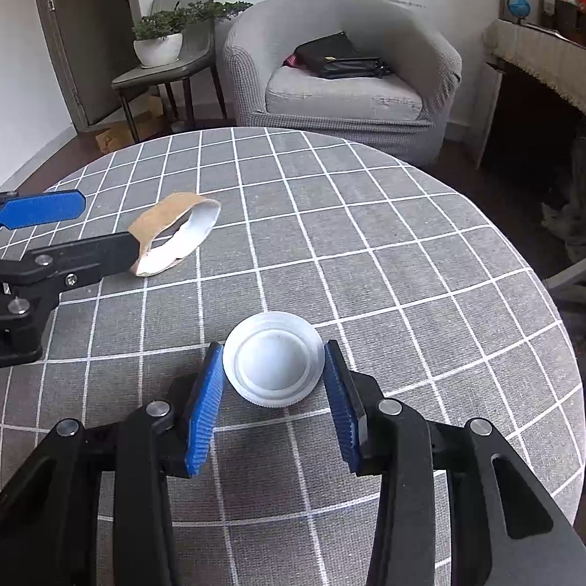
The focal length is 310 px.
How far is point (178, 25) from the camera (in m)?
0.945
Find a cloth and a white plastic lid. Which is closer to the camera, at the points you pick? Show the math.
Cloth: pixel (376, 230), depth ≈ 18.2 cm
White plastic lid: pixel (274, 367), depth ≈ 12.1 cm
Depths: 12.1 < 18.2
Closer to the camera: white plastic lid
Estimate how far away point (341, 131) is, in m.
0.872
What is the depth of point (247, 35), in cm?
72.4
